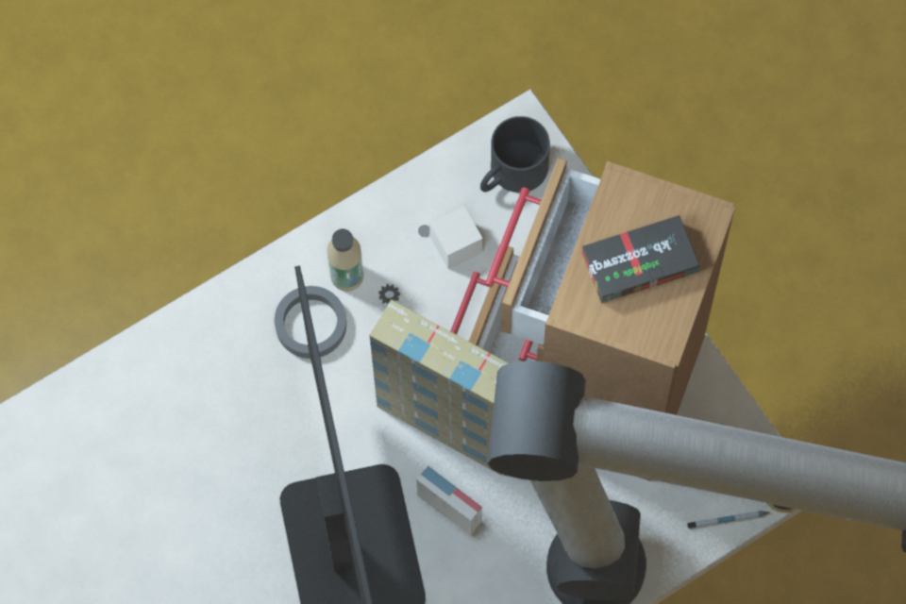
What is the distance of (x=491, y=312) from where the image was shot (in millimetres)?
3771

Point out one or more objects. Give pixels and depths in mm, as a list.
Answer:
- mug [518,155]: 3954 mm
- gear [385,291]: 3879 mm

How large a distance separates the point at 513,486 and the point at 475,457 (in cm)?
6.8

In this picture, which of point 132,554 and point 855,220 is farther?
point 855,220

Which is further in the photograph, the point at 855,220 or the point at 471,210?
the point at 855,220

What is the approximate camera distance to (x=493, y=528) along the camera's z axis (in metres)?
3.76

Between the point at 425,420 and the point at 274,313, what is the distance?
288 millimetres

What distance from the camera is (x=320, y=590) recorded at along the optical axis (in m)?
3.73

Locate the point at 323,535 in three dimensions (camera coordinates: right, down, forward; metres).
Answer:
(-0.179, 0.321, 3.752)

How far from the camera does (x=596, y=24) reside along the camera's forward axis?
507.5 cm

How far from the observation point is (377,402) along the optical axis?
3.80 meters

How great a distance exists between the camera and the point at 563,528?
11.259 feet

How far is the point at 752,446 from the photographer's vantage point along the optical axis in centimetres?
317.9

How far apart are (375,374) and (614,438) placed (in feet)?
2.05

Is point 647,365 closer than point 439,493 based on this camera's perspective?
Yes

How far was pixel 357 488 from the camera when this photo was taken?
377.5 centimetres

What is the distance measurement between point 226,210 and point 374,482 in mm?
1279

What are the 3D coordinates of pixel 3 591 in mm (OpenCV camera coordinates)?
(-617, 397, 3738)
